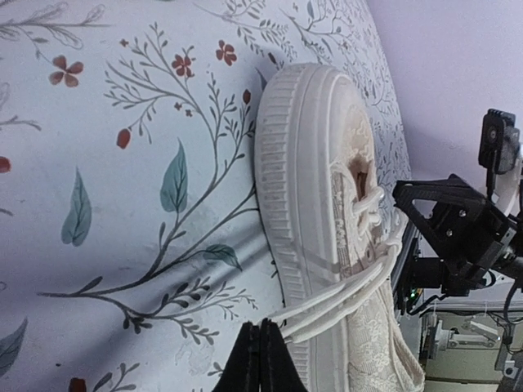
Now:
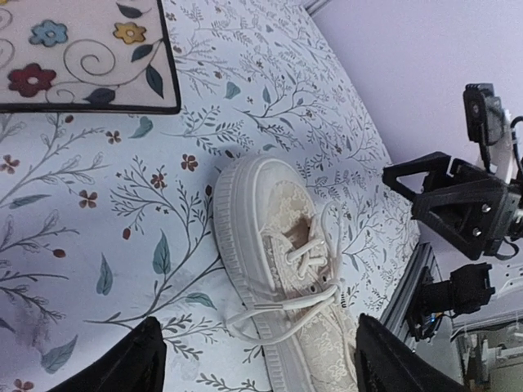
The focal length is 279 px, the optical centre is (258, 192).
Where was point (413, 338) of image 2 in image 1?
[399, 311]
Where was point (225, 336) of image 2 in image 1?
[248, 308]
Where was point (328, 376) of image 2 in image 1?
[372, 365]
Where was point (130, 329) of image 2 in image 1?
[117, 305]
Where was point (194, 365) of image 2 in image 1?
[207, 352]
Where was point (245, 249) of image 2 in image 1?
[302, 187]
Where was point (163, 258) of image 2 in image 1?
[178, 186]
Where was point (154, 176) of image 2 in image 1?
[177, 58]
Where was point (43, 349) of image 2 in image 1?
out of view
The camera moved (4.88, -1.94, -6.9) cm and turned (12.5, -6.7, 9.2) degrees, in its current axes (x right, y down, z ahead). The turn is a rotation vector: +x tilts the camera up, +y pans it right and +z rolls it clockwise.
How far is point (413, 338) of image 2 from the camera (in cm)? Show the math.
Match in image 1: (399, 311)
Lens distortion: too large to triangulate
Estimated depth: about 40.2 cm
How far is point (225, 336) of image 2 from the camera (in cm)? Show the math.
Match in image 1: (248, 308)
Lens distortion: too large to triangulate
Estimated depth: about 19.6 cm
